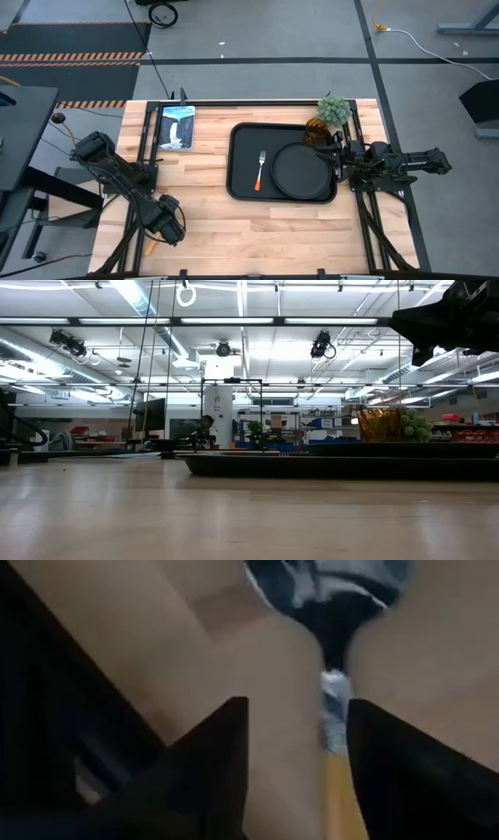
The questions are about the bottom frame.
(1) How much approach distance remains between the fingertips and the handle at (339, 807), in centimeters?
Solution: The handle at (339, 807) is 2.7 cm ahead.
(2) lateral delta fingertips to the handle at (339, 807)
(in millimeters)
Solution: Best guess: 16 mm right.
